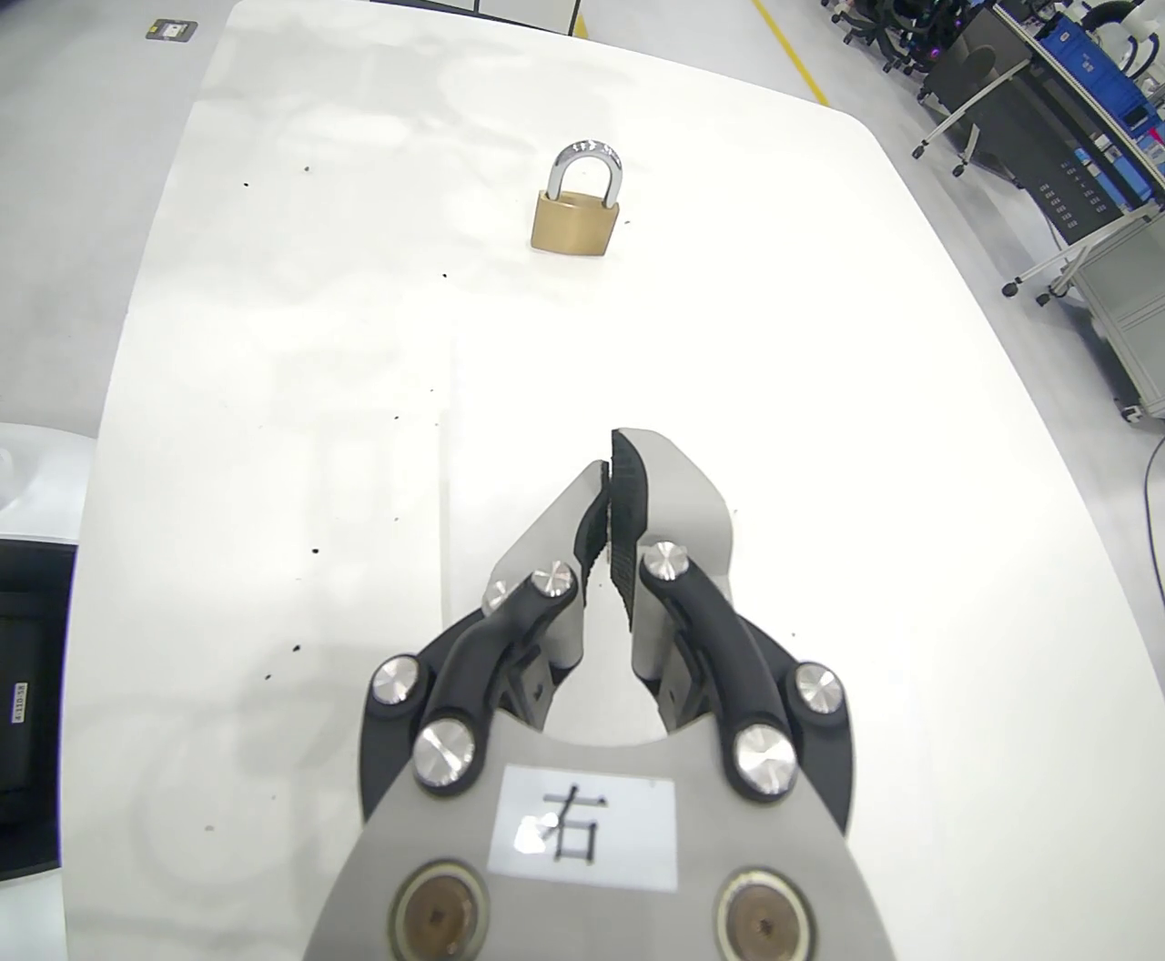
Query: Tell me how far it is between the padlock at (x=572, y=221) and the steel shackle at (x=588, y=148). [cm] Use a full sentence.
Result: The distance of the padlock at (x=572, y=221) from the steel shackle at (x=588, y=148) is about 3.8 centimetres.
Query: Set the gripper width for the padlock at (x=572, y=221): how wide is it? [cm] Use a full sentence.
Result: The width of the padlock at (x=572, y=221) is 4.0 centimetres.
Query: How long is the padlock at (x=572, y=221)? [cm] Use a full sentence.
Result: Physically, the padlock at (x=572, y=221) is about 5.9 centimetres in length.
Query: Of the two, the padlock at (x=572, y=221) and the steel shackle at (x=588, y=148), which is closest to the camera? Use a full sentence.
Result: In the depth comparison of the padlock at (x=572, y=221) and the steel shackle at (x=588, y=148), the closer one is the steel shackle.
